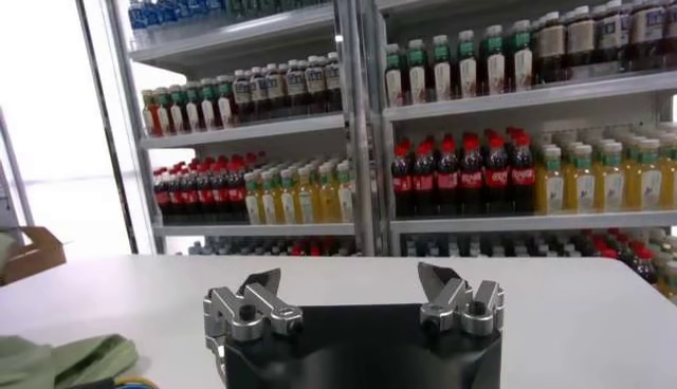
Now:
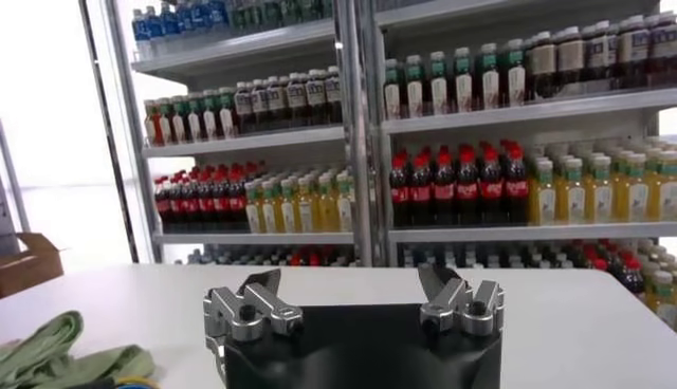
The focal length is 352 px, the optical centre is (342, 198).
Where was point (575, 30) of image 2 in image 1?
[586, 9]
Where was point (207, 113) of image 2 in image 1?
[205, 102]
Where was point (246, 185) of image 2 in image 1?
[246, 176]
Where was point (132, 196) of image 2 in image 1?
[132, 188]
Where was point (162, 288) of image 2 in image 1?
[155, 278]
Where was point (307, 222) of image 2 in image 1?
[307, 213]
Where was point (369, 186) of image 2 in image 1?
[371, 176]
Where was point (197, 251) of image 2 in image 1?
[197, 243]
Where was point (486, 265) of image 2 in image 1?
[490, 256]
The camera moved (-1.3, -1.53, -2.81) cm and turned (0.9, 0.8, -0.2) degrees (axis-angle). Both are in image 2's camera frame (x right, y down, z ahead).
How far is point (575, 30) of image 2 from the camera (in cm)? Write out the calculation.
Same point in image 1: (586, 9)
Lens distortion: small
Corrected for the turn = (586, 9) rotated by (-0.9, -0.8, 0.2) degrees = (577, 19)
Shift in y = 19 - 30 = -11 px
Pixels from centre = 19 - 198 = -179 px
Depth = (focal length · move down - pixels from centre · move ahead) / shift = (352 · (-1.53) - (-179) · (-2.81)) / (-11) = (-538.56 - 502.99) / (-11) = -1041.55 / (-11) = 94.7 cm
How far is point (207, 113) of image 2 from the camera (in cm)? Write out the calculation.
Same point in image 1: (205, 102)
Lens distortion: small
Corrected for the turn = (205, 102) rotated by (-0.9, -0.8, 0.2) degrees = (200, 107)
Shift in x = 200 - 207 = -7 px, too small to triangulate
Depth ≈ 131.9 cm
